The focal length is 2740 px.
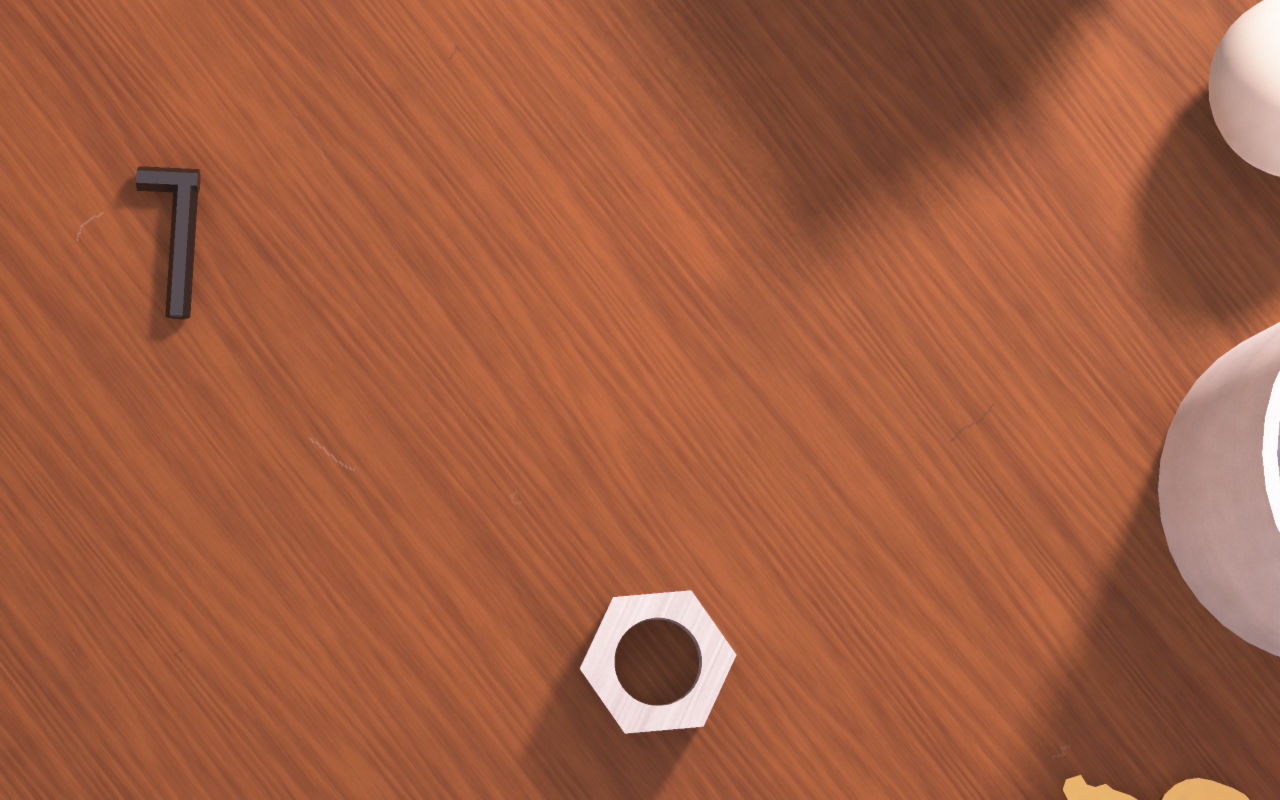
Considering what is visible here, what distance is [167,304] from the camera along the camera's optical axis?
0.665 m

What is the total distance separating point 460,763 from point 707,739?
0.196ft

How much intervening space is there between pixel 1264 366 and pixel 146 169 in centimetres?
27.1

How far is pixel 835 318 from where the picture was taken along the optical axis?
672 millimetres

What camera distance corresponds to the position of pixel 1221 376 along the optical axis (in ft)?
2.087

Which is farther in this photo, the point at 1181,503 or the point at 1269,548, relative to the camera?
the point at 1181,503

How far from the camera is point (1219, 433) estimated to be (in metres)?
0.608

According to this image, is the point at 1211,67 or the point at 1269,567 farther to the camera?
the point at 1211,67

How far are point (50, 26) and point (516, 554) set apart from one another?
17.4 cm

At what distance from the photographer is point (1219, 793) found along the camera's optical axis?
25.93 inches

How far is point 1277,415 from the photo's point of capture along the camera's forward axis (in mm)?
567

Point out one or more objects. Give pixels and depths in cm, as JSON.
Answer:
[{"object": "hex key", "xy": [180, 230], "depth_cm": 66.5}]

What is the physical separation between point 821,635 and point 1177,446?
9.6 centimetres

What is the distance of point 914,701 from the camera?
66.2cm

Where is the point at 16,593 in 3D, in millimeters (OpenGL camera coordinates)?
(-150, -47, -661)

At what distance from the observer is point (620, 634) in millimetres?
646

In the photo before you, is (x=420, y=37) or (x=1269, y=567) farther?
(x=420, y=37)

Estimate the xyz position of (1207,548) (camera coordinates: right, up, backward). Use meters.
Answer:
(0.130, -0.034, -0.630)
